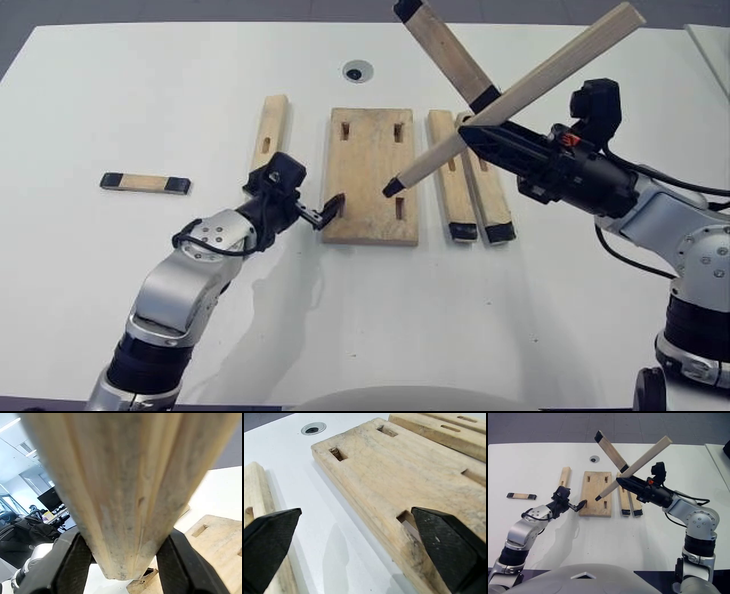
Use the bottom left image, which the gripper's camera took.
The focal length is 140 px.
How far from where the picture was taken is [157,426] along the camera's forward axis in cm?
3.9

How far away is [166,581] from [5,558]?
1.139 metres

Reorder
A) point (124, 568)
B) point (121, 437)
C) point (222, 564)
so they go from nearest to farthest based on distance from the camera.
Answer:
1. point (121, 437)
2. point (124, 568)
3. point (222, 564)

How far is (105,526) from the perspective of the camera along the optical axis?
6.0 cm

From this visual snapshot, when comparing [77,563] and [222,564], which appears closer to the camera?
[77,563]

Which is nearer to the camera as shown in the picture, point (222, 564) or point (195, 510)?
point (222, 564)

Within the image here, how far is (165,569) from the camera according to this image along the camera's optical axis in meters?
0.068

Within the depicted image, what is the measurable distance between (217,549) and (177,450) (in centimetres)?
24.0

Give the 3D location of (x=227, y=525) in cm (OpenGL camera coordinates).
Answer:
(19.4, -3.9, -24.7)

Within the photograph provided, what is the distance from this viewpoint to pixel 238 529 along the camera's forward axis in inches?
8.90

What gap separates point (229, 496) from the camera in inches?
13.58

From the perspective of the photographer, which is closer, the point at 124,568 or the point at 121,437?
the point at 121,437

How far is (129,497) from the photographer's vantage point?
53 mm

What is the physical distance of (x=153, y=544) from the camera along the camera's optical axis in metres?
0.072

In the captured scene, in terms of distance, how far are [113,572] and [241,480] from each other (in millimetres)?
432

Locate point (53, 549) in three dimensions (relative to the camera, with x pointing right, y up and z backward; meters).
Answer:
(-0.031, -0.021, -0.063)

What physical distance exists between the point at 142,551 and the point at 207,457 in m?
0.054

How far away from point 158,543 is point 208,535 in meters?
0.234

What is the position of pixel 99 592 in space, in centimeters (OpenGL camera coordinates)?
(-5.2, -21.4, -31.9)

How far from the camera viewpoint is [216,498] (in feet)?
1.201

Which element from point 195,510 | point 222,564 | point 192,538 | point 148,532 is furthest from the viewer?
point 195,510

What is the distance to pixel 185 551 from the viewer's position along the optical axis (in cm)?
6.0
